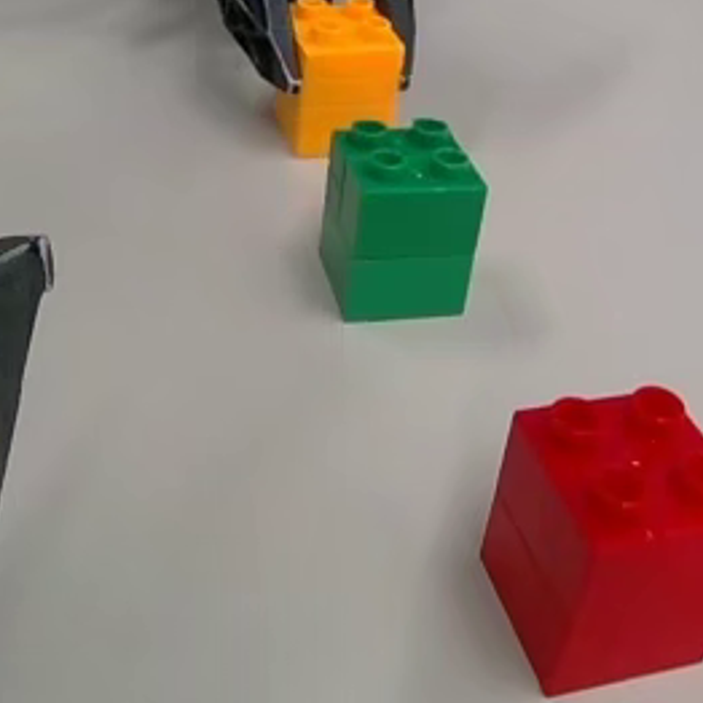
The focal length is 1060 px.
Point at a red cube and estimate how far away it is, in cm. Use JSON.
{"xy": [621, 535], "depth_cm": 16.0}
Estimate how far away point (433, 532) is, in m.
0.204
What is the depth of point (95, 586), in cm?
18.5
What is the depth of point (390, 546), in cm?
20.0
